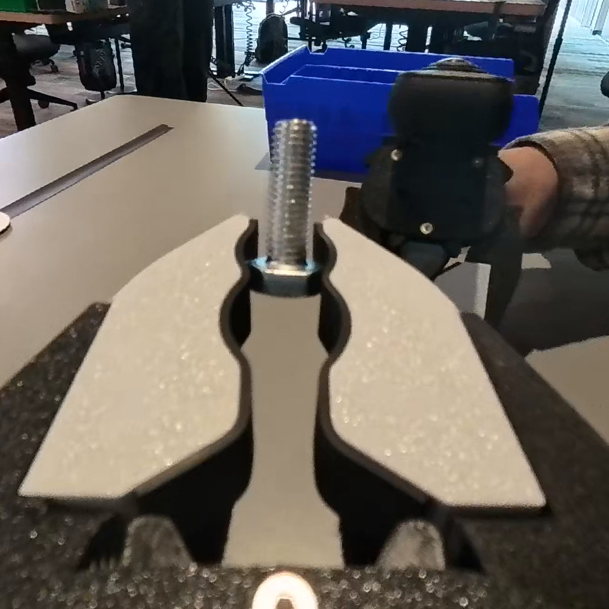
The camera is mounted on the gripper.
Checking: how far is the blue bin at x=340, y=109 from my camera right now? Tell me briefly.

The camera is separated from the blue bin at x=340, y=109 by 51.9cm.

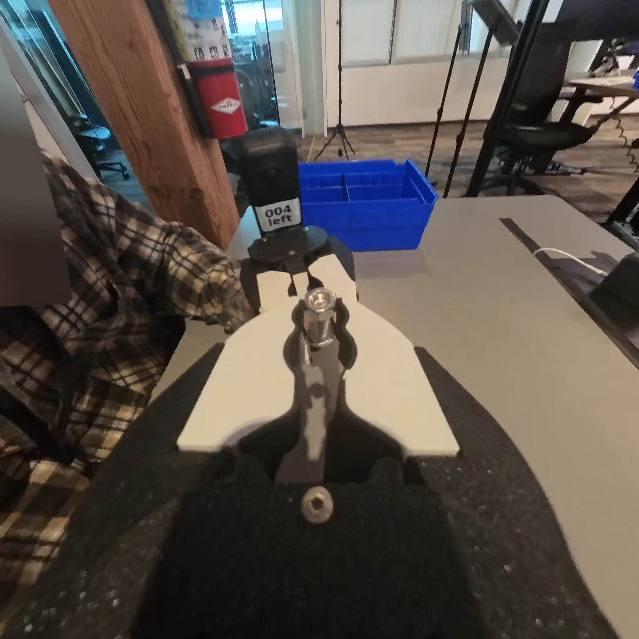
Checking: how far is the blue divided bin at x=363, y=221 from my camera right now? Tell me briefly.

The camera is separated from the blue divided bin at x=363, y=221 by 46.3cm.

